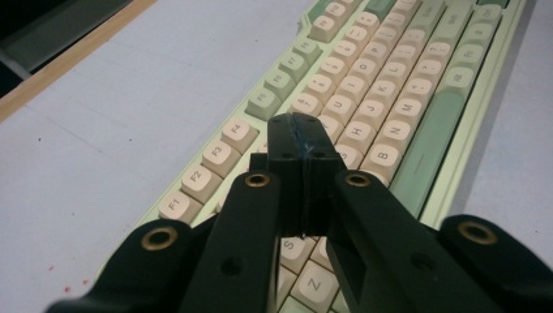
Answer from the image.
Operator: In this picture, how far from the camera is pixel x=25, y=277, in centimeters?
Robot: 19.0
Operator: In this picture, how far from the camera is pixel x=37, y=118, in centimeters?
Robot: 29.3
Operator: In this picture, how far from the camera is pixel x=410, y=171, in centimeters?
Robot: 14.6
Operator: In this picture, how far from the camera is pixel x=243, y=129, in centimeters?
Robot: 17.4
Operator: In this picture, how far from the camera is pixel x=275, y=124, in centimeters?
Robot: 10.5
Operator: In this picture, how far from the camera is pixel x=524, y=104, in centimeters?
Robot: 18.5
